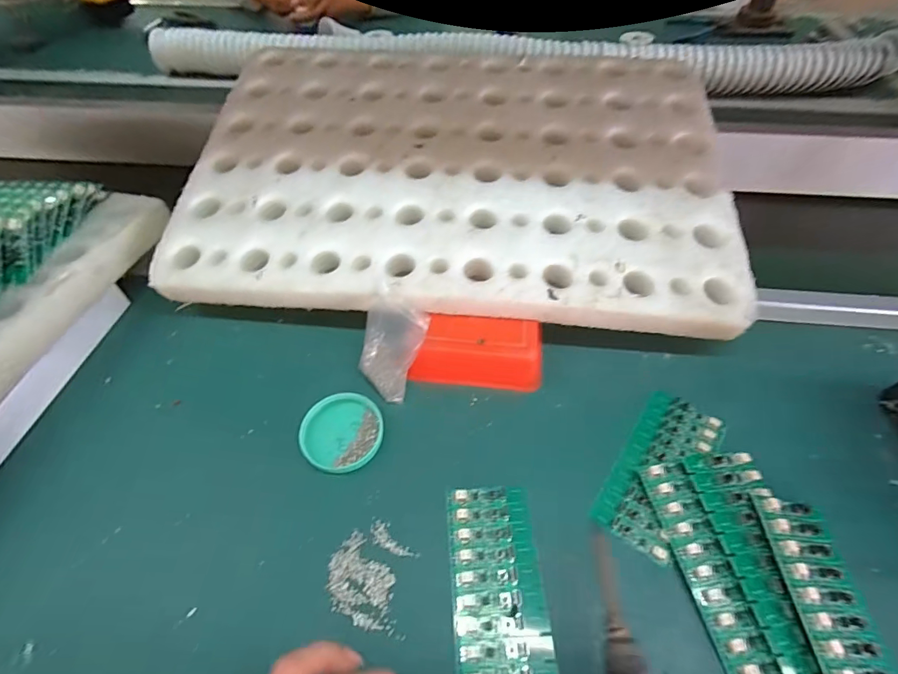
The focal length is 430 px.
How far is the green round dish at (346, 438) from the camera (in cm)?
36.4
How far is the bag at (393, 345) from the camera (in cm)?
37.1
